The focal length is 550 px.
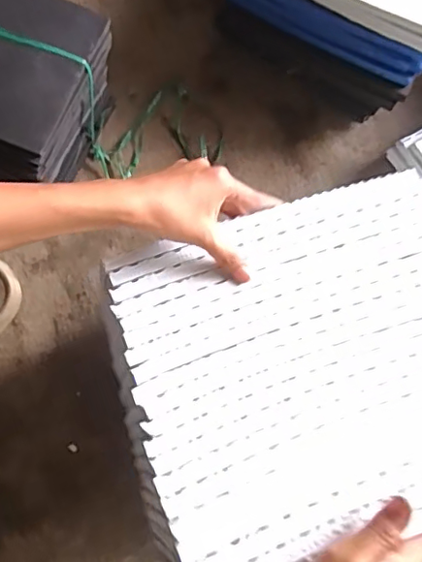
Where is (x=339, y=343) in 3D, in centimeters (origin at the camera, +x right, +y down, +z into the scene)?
(9.1, 4.2, 44.8)

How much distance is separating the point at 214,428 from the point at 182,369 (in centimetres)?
4.4

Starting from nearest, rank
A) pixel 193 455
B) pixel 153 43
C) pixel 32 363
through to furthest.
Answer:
1. pixel 193 455
2. pixel 32 363
3. pixel 153 43

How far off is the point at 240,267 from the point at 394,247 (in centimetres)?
13.3

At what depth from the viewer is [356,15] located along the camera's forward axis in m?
0.574

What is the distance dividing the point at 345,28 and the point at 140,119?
25.5 cm

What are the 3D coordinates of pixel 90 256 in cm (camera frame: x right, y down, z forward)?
(-13.9, -3.0, 62.3)

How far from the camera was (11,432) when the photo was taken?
59.0 cm

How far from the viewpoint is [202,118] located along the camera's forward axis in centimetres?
67.6

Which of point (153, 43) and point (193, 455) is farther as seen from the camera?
point (153, 43)

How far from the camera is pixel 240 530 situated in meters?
0.391

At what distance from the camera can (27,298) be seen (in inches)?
24.06

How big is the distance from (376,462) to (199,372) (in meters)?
0.130

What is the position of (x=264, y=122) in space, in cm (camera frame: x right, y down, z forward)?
(6.6, -20.2, 68.8)

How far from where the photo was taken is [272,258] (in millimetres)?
462

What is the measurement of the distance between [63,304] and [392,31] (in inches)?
18.05

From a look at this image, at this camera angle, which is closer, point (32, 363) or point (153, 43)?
point (32, 363)

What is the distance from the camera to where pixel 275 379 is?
0.431 metres

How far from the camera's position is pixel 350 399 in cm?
43.9

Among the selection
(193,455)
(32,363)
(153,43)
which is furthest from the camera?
(153,43)

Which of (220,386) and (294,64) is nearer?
(220,386)

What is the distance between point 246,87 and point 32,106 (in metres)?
0.330

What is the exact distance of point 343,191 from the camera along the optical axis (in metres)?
0.492
